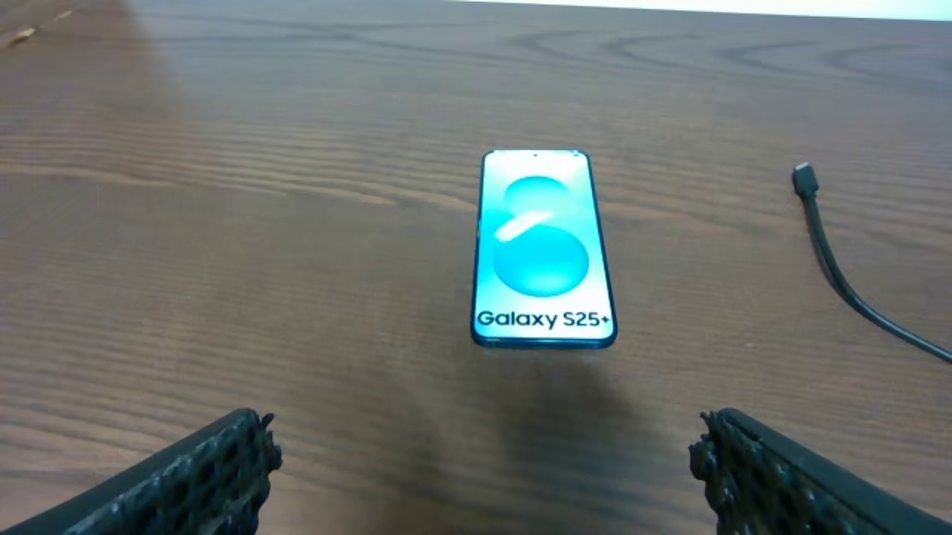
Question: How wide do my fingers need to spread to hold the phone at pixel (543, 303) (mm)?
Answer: 73

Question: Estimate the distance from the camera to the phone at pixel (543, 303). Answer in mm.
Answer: 256

